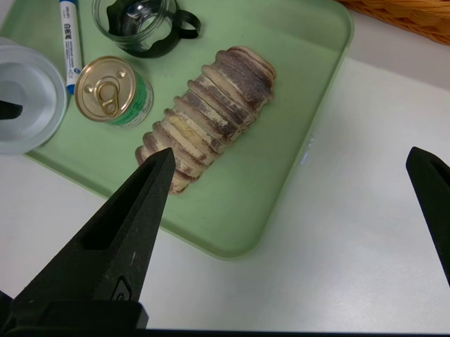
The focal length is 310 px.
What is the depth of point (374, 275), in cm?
26.5
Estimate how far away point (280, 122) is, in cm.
29.5
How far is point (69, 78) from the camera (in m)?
0.325
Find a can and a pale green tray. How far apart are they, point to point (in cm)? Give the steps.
Can: pixel (114, 91), depth ≈ 29.1 cm
Pale green tray: pixel (297, 31), depth ≈ 30.4 cm
Offset in the image plane ≈ 18.9 cm
Depth offset = 30.4 - 29.1 = 1.3 cm
Distance = sqrt(offset in the image plane^2 + depth offset^2) = sqrt(18.9^2 + 1.3^2) = 18.9 cm
